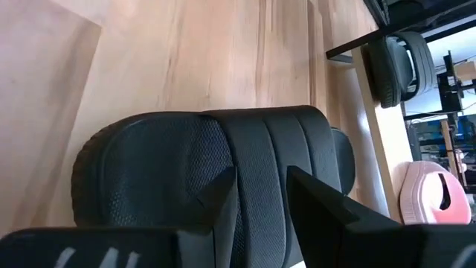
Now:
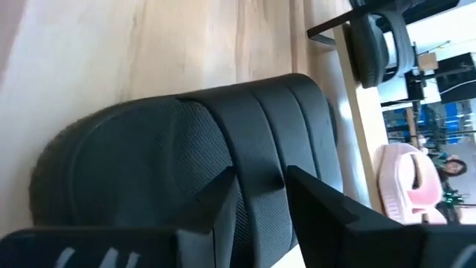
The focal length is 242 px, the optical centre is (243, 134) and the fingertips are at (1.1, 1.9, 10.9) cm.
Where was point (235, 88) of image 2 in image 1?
[248, 111]
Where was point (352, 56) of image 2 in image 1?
[371, 77]
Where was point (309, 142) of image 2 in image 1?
[311, 165]
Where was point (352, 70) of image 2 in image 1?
[371, 90]
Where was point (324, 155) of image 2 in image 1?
[326, 178]
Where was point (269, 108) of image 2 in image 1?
[275, 132]
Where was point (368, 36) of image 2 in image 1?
[386, 58]
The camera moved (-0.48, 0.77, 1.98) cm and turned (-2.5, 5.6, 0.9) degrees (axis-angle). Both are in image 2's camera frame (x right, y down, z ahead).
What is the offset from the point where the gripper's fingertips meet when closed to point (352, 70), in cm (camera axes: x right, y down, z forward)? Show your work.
Same point in image 1: (371, 90)
Lens distortion: small
With the camera's turn undone = (371, 90) rotated by (2.5, -5.6, -0.9) degrees = (342, 79)
Disparity in x = 342 - 352 = -10 px
Pixels from centre = 342 - 243 = 99 px
Depth = (focal length · move right - pixels from centre · move ahead) / disparity = (242 · (-0.48) - 99 · 1.98) / (-10) = (-116.16 - 196.02) / (-10) = -312.18 / (-10) = 31.2 cm
Right of the camera ≈ 14.3 cm
Down from the camera ≈ -8.3 cm
Offset = (right, down, depth) - fingertips = (14.3, -8.3, 31.2) - (1.1, 1.9, 10.9) = (13.2, -10.2, 20.3) cm
Between the fingers? no
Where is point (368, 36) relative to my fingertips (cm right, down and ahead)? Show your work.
Same point in image 1: (386, 58)
Lens distortion: small
With the camera's turn undone = (386, 58) rotated by (2.5, -5.6, -0.9) degrees = (356, 48)
Disparity in x = 356 - 368 = -12 px
Pixels from centre = 356 - 243 = 113 px
Depth = (focal length · move right - pixels from centre · move ahead) / disparity = (242 · (-0.48) - 113 · 1.98) / (-12) = (-116.16 - 223.74) / (-12) = -339.9 / (-12) = 28.3 cm
Right of the camera ≈ 14.8 cm
Down from the camera ≈ -11.5 cm
Offset = (right, down, depth) - fingertips = (14.8, -11.5, 28.3) - (1.1, 1.9, 10.9) = (13.7, -13.4, 17.4) cm
Between the fingers? no
